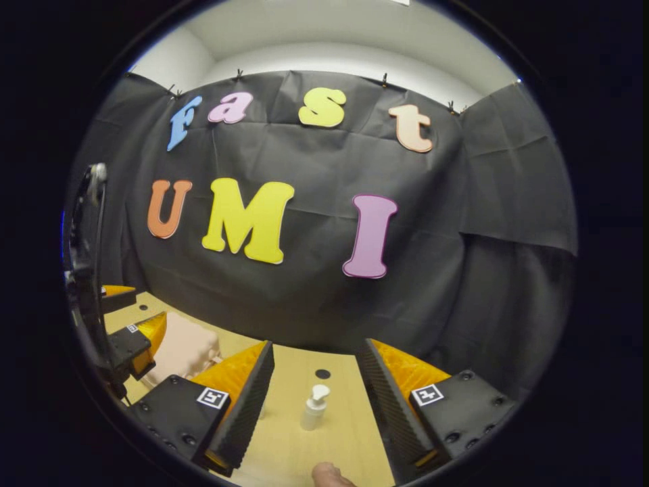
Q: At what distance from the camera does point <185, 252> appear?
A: 31.7 inches.
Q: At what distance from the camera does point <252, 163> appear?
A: 30.2 inches.
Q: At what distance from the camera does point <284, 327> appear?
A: 31.0 inches.
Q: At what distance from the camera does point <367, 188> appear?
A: 29.5 inches.
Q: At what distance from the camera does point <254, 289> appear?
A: 29.8 inches.
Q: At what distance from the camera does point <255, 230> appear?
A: 29.9 inches.
